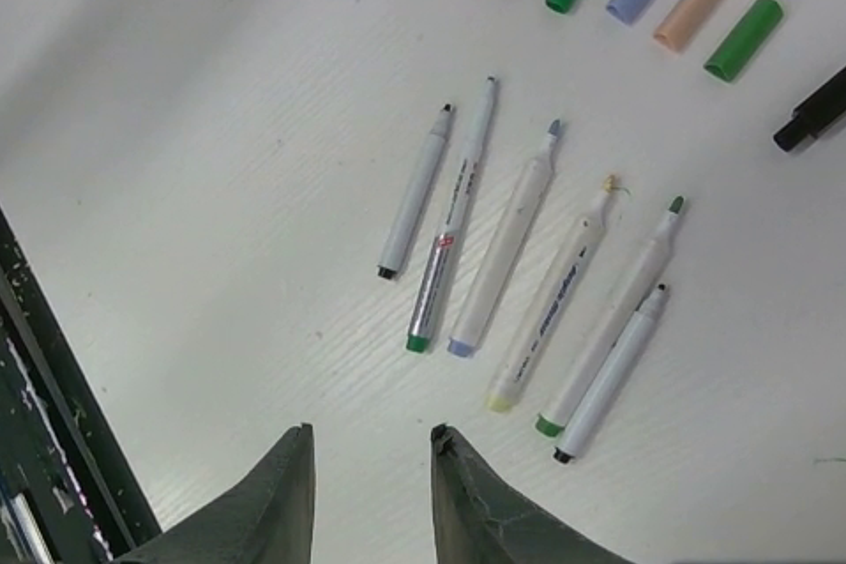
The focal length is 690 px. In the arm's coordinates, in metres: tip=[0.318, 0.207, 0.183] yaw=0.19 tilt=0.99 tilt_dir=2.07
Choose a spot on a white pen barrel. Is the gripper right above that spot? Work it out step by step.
White pen barrel: pixel (634, 338)
Spot straight below the gripper: (536, 405)
Error right in the image: about 0.042 m
Error up in the image: about 0.029 m
Image right, in the arm's axes = (cos(yaw), sin(yaw)) = (cos(0.19), sin(0.19)) = (0.982, 0.189)
Image up, in the arm's axes = (-sin(yaw), cos(yaw)) = (-0.189, 0.982)
Move = error right * image right + error up * image up = 0.042 * (0.982, 0.189) + 0.029 * (-0.189, 0.982) = (0.036, 0.036) m
Target = tip + move = (0.318, 0.207) + (0.036, 0.036) = (0.354, 0.243) m
Length of the move = sqrt(0.036^2 + 0.036^2) = 0.051 m
Lined up (within 0.02 m)? 0.051 >= 0.02, so no
